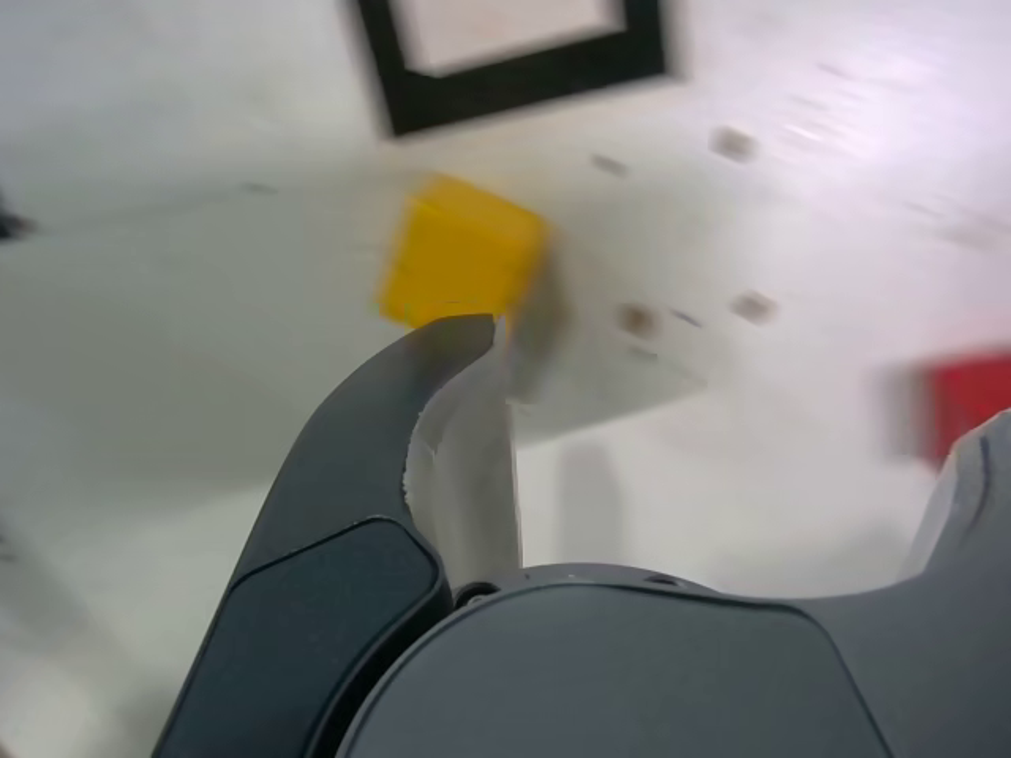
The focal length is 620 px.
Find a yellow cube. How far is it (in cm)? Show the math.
Pixel: (468, 253)
Edges: (399, 241), (528, 284)
Size in pixels = √((528 - 399)² + (284 - 241)²) = 136 px
Real size ≈ 4.1 cm
Distance from the camera = focal length · real size / size in pixels = 620 · 4.1 / 136 = 18.7 cm
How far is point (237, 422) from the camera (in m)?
0.282
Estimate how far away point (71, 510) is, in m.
0.336
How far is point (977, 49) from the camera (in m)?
0.167
